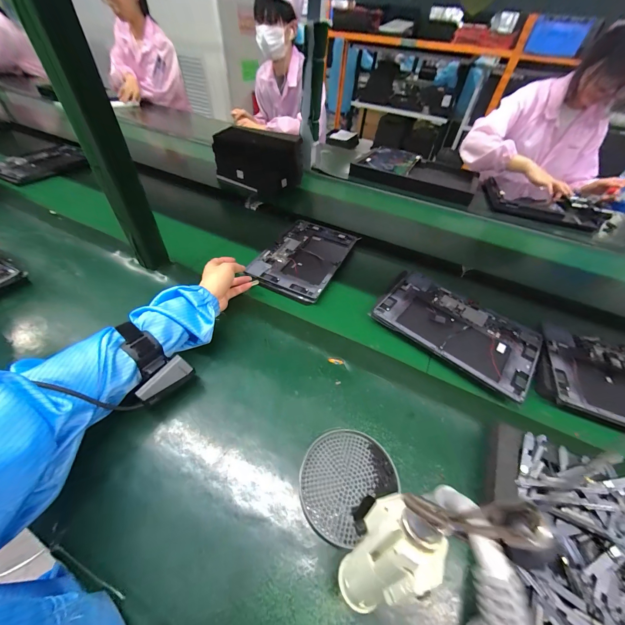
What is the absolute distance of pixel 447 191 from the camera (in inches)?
34.64

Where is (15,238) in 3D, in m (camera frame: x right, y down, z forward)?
(-0.636, -0.159, 0.573)

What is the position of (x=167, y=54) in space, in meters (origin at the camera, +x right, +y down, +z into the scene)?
(-0.769, -1.370, 1.419)

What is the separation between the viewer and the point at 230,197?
826mm

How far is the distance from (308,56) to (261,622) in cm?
114.8

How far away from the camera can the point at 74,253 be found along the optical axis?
0.56 meters

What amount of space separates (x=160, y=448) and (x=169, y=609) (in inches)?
5.79

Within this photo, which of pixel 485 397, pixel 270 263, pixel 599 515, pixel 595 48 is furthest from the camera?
pixel 595 48

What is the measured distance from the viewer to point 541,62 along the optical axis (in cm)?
180.8

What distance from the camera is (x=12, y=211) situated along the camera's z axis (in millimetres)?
641

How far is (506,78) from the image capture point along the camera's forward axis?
1.94 meters

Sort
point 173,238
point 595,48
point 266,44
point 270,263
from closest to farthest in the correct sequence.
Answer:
1. point 270,263
2. point 173,238
3. point 595,48
4. point 266,44

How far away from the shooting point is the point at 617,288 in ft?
3.12

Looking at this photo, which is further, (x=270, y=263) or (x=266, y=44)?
(x=266, y=44)

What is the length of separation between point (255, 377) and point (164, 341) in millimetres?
136

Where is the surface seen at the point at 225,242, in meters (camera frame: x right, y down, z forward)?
(-0.212, -0.170, 0.651)

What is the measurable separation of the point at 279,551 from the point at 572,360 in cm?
52.2

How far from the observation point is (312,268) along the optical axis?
574 mm

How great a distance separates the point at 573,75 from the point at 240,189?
1.16 meters

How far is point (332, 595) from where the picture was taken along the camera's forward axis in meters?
0.26

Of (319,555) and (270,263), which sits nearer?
(319,555)

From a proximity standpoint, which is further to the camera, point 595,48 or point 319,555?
point 595,48

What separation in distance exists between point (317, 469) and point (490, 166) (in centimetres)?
109.7
